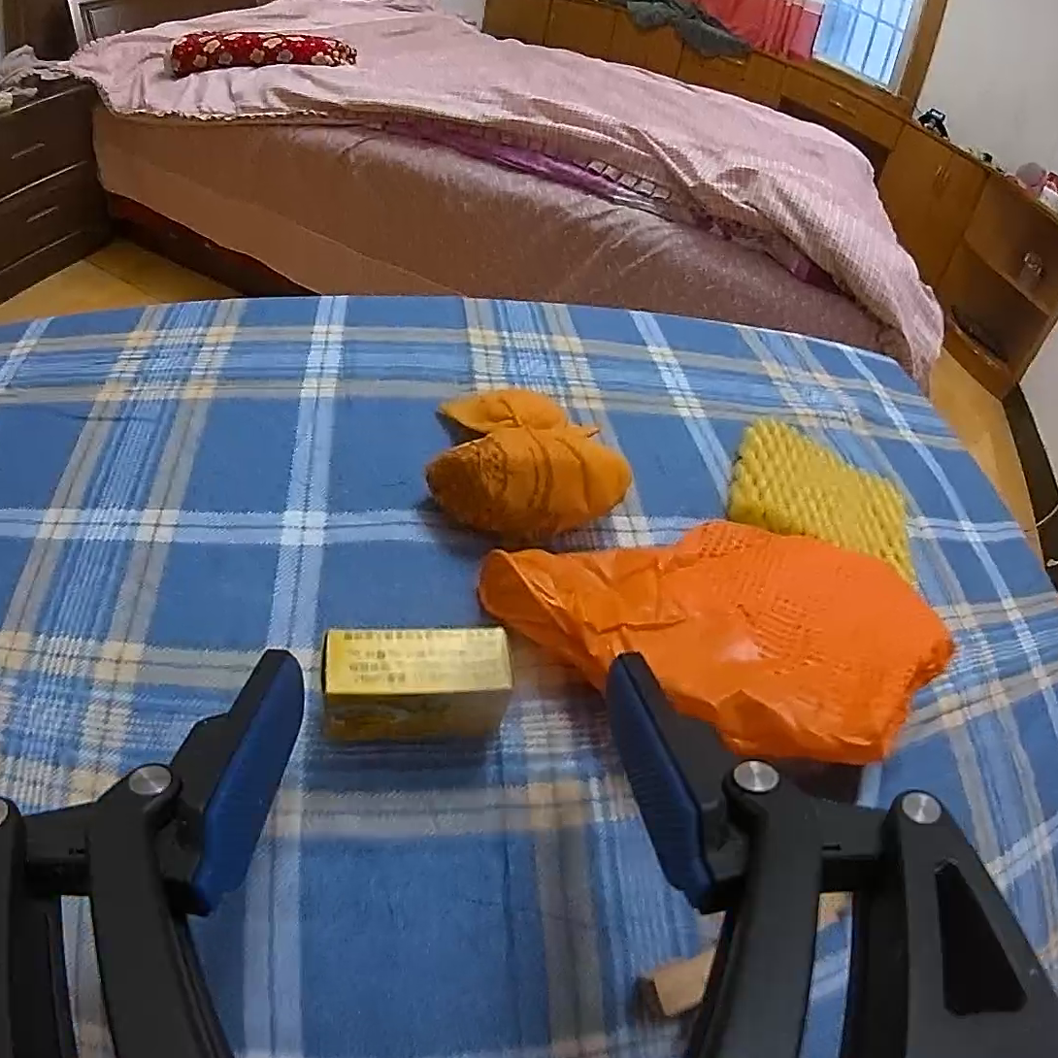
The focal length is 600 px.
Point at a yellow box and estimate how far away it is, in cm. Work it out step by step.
Pixel: (390, 682)
Endpoints: (323, 686), (511, 682)
Size in the image = √((511 - 323)² + (686 - 682)²) = 188 px
True size ≈ 3.9 cm
Distance from the camera = focal length · true size / size in the image = 600 · 3.9 / 188 = 12.4 cm
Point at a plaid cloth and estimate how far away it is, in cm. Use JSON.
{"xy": [115, 508], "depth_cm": 17.0}
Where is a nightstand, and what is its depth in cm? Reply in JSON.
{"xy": [18, 175], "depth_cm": 100.8}
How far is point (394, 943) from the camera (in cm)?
10.4
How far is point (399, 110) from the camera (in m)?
0.791
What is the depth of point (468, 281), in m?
0.851
